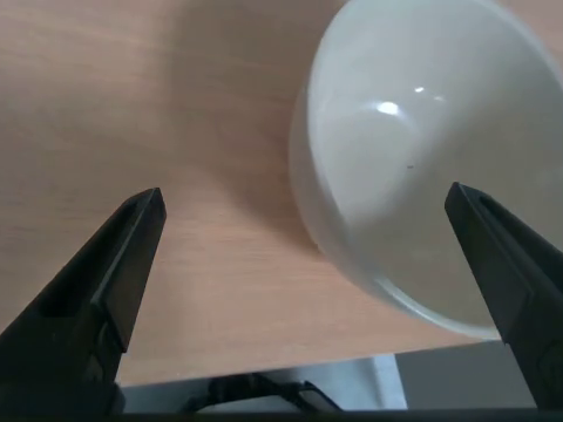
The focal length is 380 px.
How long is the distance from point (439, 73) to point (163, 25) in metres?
0.14

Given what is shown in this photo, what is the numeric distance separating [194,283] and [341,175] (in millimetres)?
93

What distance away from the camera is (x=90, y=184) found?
163 millimetres

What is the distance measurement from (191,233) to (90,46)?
9.5cm

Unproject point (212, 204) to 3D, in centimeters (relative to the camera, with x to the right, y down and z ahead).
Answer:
(-3.3, -0.3, 18.2)

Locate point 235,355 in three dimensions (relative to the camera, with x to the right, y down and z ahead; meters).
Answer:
(-0.022, 0.068, 0.177)

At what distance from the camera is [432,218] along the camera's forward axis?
20.3cm

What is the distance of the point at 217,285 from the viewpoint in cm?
17.8

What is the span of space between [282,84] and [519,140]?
12.4cm

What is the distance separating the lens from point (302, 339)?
18.9 centimetres

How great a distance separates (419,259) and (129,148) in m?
0.15

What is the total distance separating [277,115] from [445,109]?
0.09 m

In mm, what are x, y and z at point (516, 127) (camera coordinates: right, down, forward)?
(118, -42, 192)

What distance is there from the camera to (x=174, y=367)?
167 millimetres

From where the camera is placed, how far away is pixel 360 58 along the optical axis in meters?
0.18

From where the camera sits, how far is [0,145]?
0.502 ft

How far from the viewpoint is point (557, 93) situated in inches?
7.00

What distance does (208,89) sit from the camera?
188 mm
